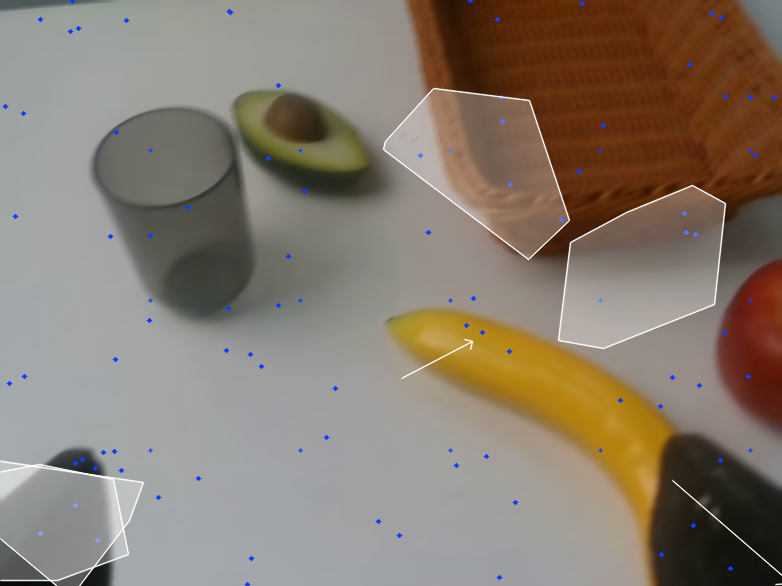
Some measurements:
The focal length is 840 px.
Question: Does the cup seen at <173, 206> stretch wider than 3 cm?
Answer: yes

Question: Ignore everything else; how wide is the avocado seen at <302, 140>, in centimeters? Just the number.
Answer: 5.1

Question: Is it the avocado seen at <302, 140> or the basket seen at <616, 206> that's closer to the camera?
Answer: basket

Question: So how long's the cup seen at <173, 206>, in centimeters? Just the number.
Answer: 10.9

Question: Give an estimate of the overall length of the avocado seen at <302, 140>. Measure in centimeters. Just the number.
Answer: 8.8

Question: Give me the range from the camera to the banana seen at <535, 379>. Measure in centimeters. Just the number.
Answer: 39.4

